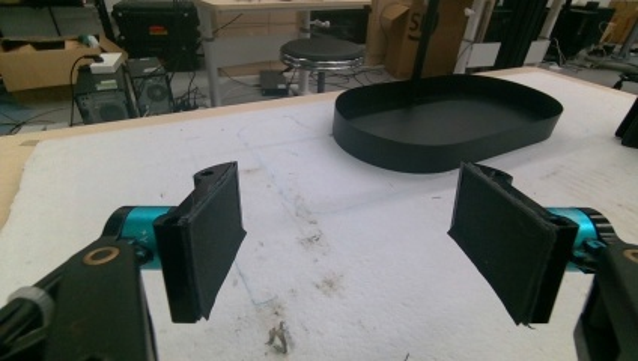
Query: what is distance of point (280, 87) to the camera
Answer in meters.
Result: Close to 2.228 meters.
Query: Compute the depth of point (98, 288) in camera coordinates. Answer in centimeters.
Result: Roughly 5.7 centimeters.
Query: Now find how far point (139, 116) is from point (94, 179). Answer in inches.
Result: My estimate is 54.3 inches.
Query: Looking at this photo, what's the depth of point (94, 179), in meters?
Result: The depth is 0.273 meters.
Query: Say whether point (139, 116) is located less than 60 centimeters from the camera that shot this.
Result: no
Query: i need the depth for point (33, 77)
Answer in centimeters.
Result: It's roughly 194.7 centimeters from the lens.
